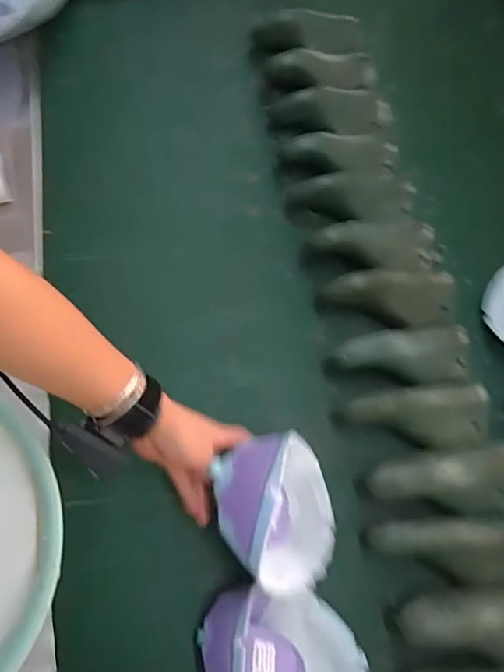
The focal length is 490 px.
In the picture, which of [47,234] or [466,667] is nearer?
[466,667]

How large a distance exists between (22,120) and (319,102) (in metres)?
0.43

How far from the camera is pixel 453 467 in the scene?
56.8 centimetres

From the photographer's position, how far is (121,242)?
622mm

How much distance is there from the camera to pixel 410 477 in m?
0.55

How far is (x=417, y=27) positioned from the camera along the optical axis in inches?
32.15

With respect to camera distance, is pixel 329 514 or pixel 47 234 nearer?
pixel 329 514

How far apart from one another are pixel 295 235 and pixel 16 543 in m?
0.49

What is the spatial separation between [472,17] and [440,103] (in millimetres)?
172

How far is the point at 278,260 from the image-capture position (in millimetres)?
673

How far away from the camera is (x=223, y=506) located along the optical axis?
0.48 metres

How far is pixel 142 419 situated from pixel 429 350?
1.178 ft

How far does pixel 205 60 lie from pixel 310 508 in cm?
65.0

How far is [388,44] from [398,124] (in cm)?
15.0

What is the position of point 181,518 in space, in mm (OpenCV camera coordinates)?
(-91, 204, 559)

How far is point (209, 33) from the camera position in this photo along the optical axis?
74.9cm

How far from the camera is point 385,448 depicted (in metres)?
0.62

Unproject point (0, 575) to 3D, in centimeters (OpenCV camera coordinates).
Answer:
(-24.8, 22.8, 44.2)

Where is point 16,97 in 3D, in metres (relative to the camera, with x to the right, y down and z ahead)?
(-0.361, -0.361, 0.669)

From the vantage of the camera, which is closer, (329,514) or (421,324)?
(329,514)

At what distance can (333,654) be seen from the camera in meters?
0.53
